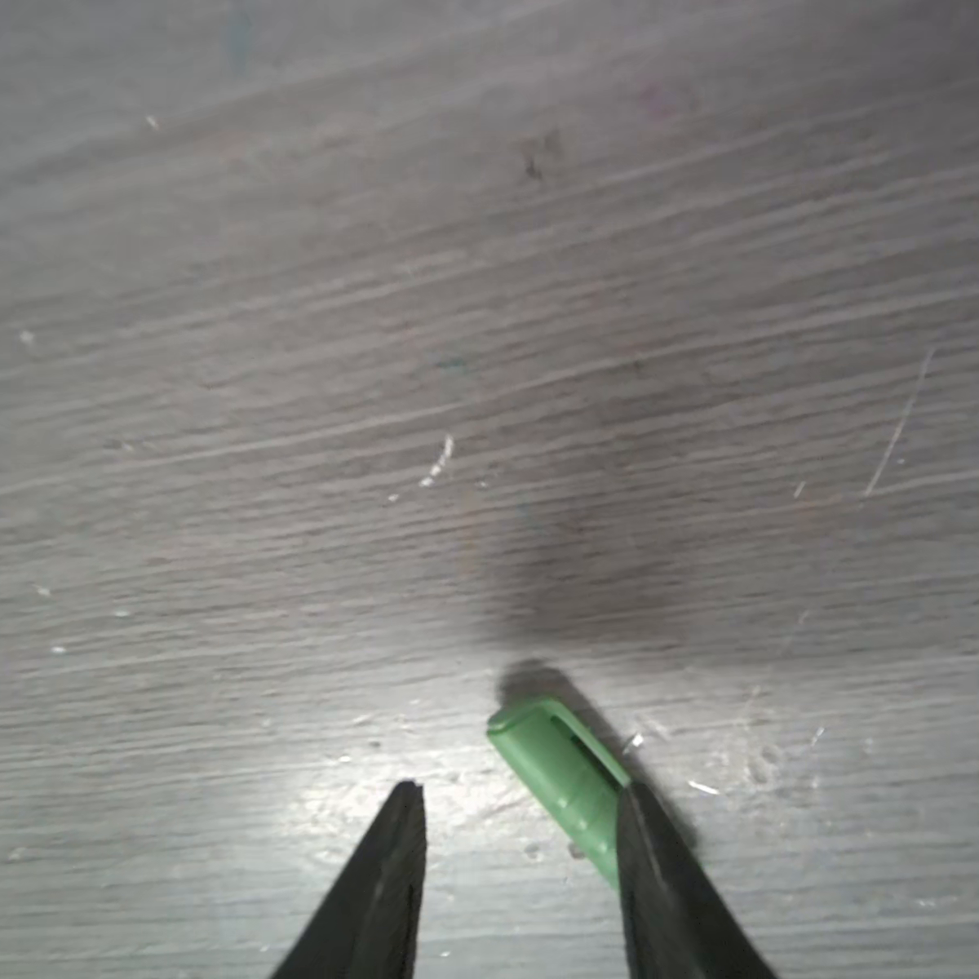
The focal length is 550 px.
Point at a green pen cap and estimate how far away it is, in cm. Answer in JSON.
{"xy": [561, 763], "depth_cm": 11.6}
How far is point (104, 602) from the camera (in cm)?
13.8
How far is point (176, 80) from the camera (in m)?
0.119
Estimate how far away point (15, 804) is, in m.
0.150
